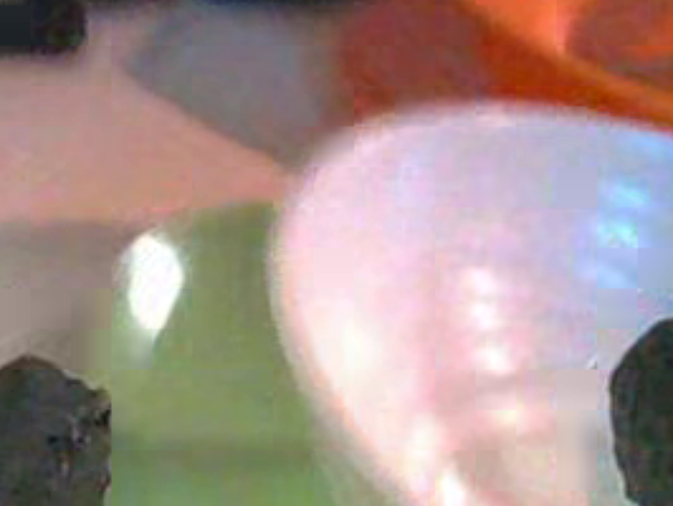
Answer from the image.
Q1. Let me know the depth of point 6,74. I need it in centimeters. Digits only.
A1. 35.5

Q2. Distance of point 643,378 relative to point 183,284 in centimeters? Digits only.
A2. 15.7

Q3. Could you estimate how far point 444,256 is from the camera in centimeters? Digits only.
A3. 21.2

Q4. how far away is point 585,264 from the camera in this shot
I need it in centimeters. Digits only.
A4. 22.4

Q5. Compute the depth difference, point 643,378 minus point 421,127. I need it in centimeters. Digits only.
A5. -10.6

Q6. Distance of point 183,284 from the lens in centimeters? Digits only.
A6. 24.2

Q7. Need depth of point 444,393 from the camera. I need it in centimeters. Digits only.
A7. 21.2

